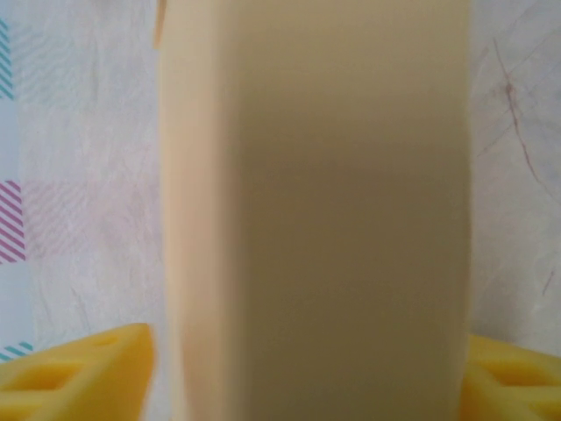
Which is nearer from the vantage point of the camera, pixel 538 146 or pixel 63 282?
pixel 538 146

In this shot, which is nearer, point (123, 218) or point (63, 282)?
point (123, 218)

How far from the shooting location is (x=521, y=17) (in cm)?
9.0

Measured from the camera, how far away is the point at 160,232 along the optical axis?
19.9 centimetres

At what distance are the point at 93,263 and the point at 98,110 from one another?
11.3 cm

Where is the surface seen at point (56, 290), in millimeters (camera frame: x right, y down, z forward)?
(-198, 71, 308)

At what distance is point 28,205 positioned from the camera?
343 mm

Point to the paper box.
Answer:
[316, 175]

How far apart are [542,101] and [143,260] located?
20.4cm

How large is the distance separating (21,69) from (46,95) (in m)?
0.07

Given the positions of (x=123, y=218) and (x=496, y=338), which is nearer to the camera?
(x=496, y=338)

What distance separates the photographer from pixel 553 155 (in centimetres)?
8.7

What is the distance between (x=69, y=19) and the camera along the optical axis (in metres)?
0.26

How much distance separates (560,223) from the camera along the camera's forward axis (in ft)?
0.29

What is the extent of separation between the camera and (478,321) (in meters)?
0.10

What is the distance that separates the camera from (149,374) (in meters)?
0.09

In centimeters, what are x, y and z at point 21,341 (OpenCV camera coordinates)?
(-27.4, 14.0, 36.7)
